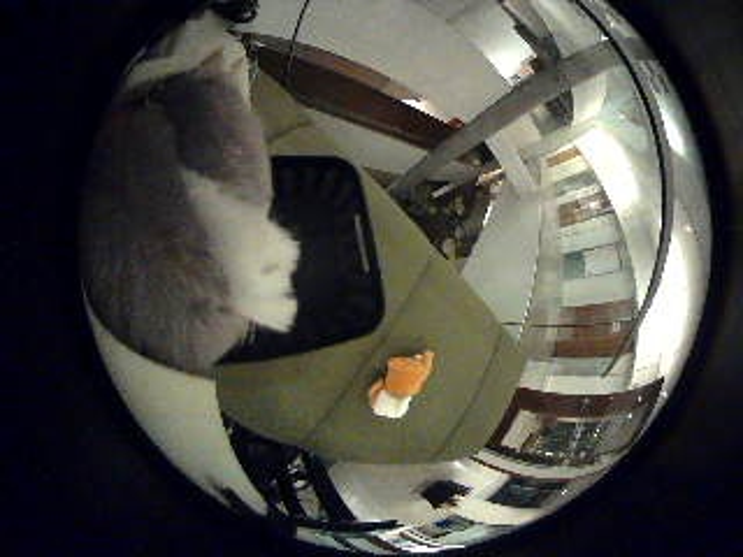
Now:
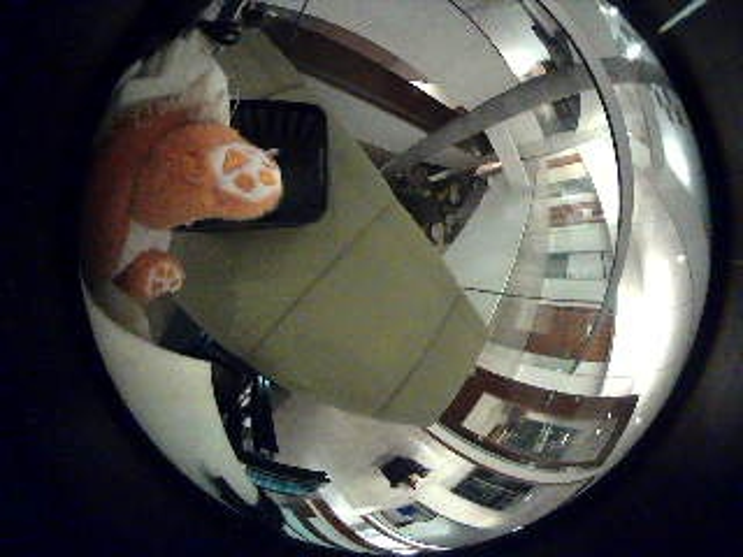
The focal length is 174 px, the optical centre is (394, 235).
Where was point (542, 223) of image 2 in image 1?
[553, 225]
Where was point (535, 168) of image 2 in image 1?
[537, 169]
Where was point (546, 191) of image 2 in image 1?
[552, 190]
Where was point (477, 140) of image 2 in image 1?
[477, 151]
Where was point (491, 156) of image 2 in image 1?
[490, 164]
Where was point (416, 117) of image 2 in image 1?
[414, 136]
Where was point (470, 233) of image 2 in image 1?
[485, 248]
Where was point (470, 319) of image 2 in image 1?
[511, 355]
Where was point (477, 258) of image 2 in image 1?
[495, 272]
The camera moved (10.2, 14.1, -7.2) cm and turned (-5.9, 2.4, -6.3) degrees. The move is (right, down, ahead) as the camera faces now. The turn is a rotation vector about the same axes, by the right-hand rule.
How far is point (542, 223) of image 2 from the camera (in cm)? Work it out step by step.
Match in image 1: (553, 225)
Lens distortion: too large to triangulate
Depth by eye: about 295.3 cm
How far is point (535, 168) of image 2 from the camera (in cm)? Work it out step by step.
Match in image 1: (537, 169)
Lens distortion: too large to triangulate
Depth by eye: about 463.6 cm
